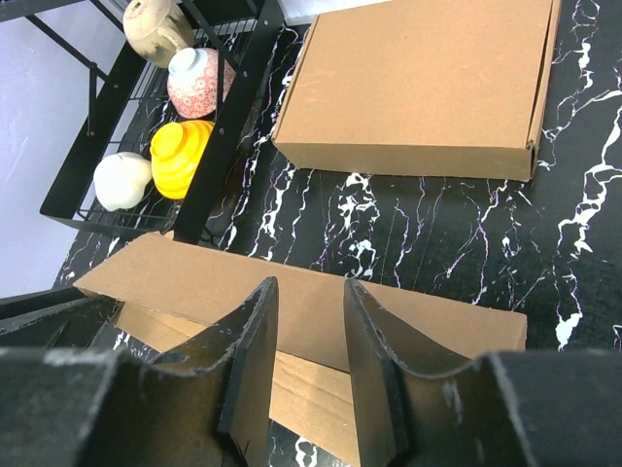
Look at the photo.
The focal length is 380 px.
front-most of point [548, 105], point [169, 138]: Point [548, 105].
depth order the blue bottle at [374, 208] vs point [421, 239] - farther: Not in this picture.
